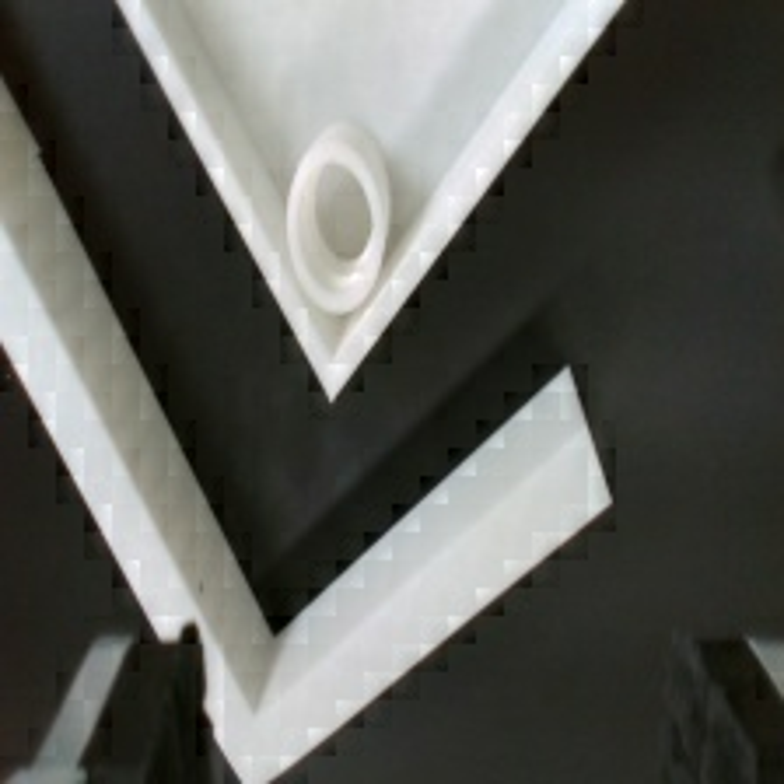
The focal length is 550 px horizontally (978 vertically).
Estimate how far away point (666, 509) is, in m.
0.229
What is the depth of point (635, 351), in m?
0.214
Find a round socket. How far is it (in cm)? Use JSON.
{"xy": [341, 204], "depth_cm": 20.7}
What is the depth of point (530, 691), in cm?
25.4
